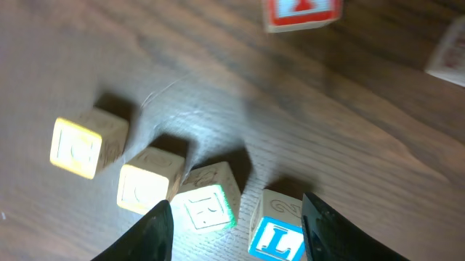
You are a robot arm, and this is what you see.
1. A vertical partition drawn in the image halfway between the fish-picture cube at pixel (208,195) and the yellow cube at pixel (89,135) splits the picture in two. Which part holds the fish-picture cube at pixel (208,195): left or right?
Right.
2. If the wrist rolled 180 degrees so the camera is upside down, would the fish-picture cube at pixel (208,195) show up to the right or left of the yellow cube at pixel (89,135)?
Left.
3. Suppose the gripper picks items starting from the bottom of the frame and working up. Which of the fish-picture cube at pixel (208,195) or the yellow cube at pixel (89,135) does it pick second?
The yellow cube.
